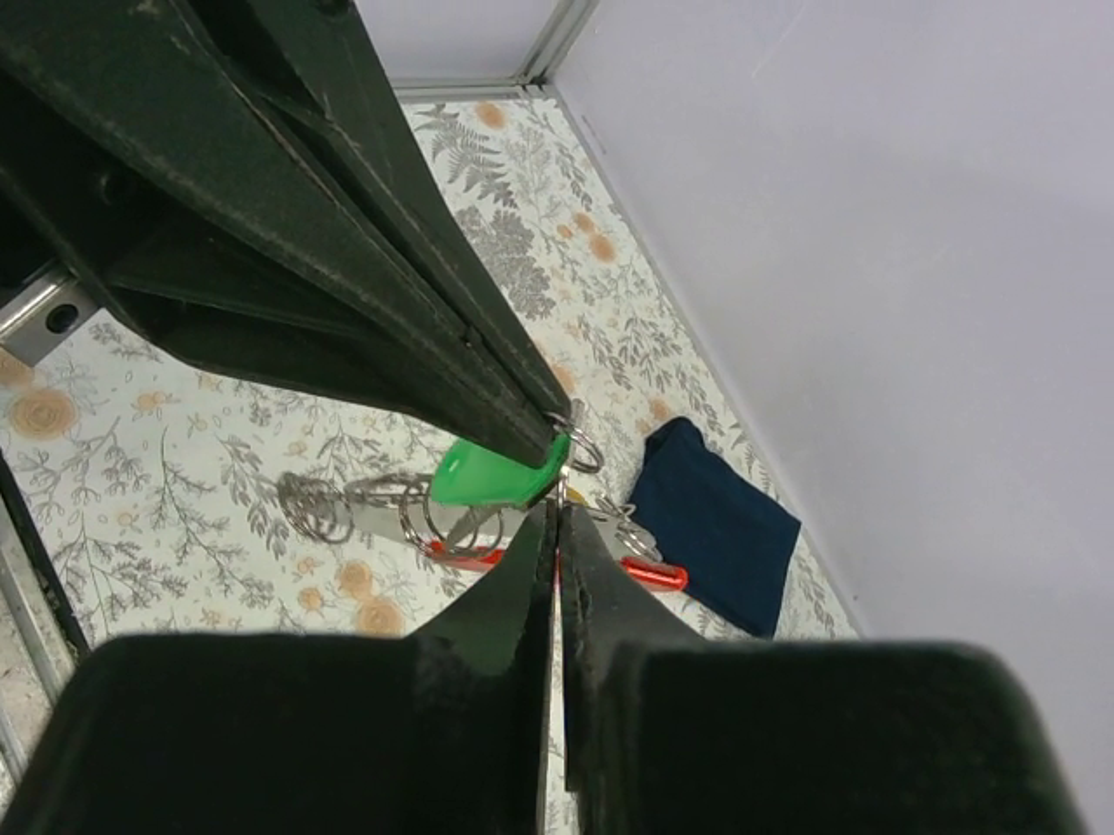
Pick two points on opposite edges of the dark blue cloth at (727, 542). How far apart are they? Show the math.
True span ≈ 21.9 cm
Opposite edges: (643, 465), (782, 592)
Span in the image = √((782 − 643)² + (592 − 465)²) = 188 px
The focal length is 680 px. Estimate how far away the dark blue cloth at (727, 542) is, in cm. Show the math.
Depth = focal length × true span / span in the image = 680 × 21.9 / 188 = 79.2 cm
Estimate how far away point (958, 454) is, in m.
0.71
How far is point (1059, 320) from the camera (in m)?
0.61
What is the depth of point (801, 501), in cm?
87.5
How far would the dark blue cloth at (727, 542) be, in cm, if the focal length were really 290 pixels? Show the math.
Depth = focal length × true span / span in the image = 290 × 21.9 / 188 = 33.8 cm
